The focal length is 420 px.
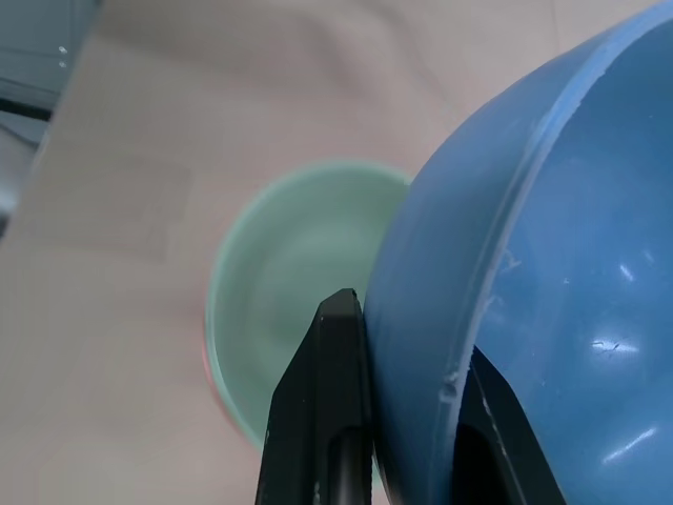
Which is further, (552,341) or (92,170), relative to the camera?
(92,170)

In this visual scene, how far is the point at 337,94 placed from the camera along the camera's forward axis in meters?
0.29

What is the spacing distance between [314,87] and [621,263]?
216 millimetres

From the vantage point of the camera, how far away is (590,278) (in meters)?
0.15

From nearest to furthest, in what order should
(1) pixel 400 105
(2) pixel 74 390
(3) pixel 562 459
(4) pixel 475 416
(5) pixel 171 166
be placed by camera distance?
(4) pixel 475 416 → (3) pixel 562 459 → (2) pixel 74 390 → (5) pixel 171 166 → (1) pixel 400 105

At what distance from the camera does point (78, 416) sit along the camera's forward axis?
18.0cm

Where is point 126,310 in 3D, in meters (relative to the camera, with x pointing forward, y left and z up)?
(0.201, 0.100, -0.028)

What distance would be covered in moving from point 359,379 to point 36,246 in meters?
0.20

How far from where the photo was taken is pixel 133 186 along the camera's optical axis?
0.22 meters

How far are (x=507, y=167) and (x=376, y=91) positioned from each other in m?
0.27

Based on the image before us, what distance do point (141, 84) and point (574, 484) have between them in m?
0.28

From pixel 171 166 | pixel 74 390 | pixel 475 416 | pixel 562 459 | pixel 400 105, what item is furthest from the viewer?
pixel 400 105

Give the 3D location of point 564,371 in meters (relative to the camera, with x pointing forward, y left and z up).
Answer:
(0.149, -0.084, -0.043)

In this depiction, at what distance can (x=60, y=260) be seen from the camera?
197 mm

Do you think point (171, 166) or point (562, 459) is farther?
point (171, 166)

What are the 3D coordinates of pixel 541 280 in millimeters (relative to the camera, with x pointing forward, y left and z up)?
(144, -73, -9)

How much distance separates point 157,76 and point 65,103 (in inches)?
2.05

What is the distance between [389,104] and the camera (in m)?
0.31

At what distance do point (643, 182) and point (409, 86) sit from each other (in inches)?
8.68

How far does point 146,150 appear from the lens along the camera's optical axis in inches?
9.01

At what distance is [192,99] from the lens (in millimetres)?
248

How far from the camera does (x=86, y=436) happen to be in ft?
0.59

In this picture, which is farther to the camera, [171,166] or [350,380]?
[171,166]
